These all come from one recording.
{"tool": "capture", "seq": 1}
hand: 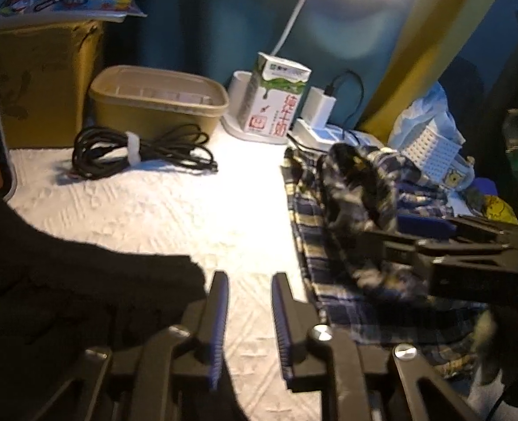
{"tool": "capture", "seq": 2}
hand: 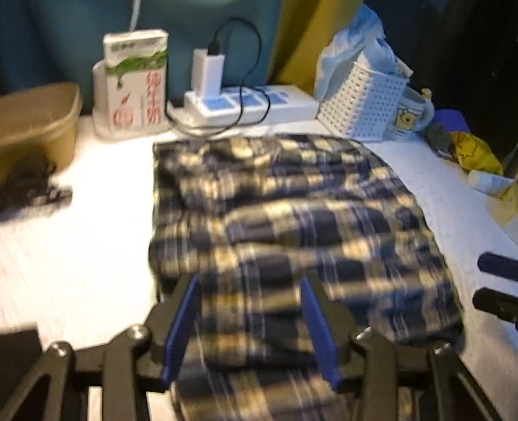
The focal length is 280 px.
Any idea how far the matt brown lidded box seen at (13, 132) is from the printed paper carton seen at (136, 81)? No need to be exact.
approx. 132 mm
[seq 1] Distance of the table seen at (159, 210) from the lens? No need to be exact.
approx. 222 mm
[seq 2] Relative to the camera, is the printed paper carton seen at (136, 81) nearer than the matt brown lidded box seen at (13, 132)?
no
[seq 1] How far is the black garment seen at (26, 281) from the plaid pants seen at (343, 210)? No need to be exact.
approx. 234 mm
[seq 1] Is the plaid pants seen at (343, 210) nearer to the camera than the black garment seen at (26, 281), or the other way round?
the black garment
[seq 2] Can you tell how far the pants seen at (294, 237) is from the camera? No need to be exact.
approx. 179 mm
